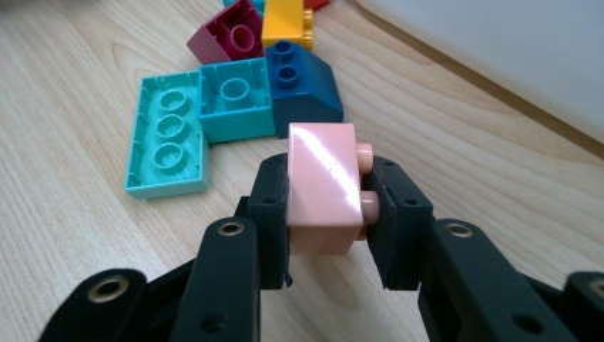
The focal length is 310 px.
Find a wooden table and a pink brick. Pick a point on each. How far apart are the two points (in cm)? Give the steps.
Wooden table: at (70, 214), depth ~ 13.4 cm
Pink brick: at (324, 188), depth ~ 8.6 cm
Gap across the image ~ 10.8 cm
Depth gap = 13.4 - 8.6 = 4.8 cm
Straight-line distance = sqrt(gap across the image**2 + depth gap**2) = sqrt(10.8**2 + 4.8**2) = 11.8 cm
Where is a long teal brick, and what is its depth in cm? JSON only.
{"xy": [167, 143], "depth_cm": 13.6}
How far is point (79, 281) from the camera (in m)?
0.120
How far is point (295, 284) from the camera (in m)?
0.116
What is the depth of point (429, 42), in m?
0.164
